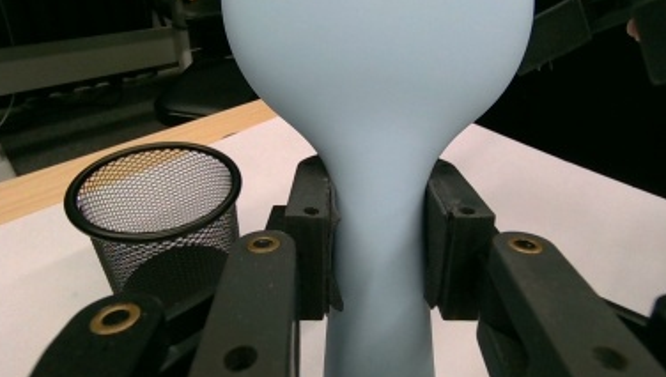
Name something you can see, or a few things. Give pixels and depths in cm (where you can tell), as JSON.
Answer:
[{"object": "hairbrush", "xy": [381, 108], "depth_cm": 8.0}, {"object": "black wire-mesh cup", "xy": [154, 209]}]

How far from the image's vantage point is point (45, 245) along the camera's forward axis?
307mm

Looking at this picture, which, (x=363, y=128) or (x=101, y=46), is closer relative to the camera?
(x=363, y=128)

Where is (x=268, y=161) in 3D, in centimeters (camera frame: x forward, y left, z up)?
(41.6, 6.9, 2.9)

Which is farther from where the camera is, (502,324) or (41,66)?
(41,66)

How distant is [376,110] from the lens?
0.263 feet

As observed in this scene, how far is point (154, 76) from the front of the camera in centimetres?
212.4

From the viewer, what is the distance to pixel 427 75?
0.076m

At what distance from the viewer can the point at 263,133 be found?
463 millimetres

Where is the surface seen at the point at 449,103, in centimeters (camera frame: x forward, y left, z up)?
(7.9, -2.4, 1.8)

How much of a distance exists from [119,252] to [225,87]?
0.940 meters

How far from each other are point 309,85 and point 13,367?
269 millimetres

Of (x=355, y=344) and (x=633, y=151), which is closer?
(x=355, y=344)

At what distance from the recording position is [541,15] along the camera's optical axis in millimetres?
190

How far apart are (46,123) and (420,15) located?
6.698ft

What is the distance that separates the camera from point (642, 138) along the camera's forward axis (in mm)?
566

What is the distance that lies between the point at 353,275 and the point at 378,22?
5.5 cm

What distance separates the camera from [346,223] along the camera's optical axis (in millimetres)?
91
